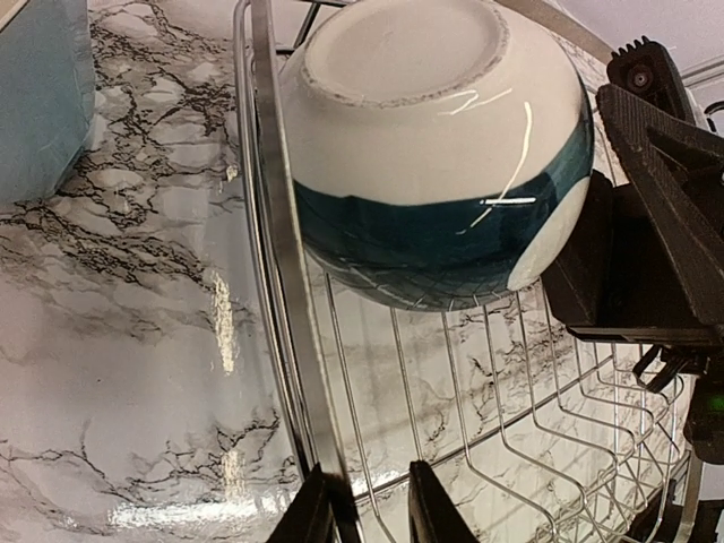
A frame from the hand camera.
1. how much do i slide the jaws over and up or down so they're lined up on the bowl at [460, 72]
Answer in cm. Just the number. Use signs: + is right and up.
(2.1, 9.8)
2. how much do i slide the jaws over and up or down so they're lined up on the light blue mug at [63, 102]
Answer in cm. Just the number. Count right and up as positive.
(-9.9, 10.3)
3. Approach-axis distance from fingertips to the bowl at [460, 72], please. Answer in cm. Just the number.
3.2
4. Along the gripper's forward direction, how far do the fingertips have left to the light blue mug at [63, 102] (cm)? Just the number.
4.0
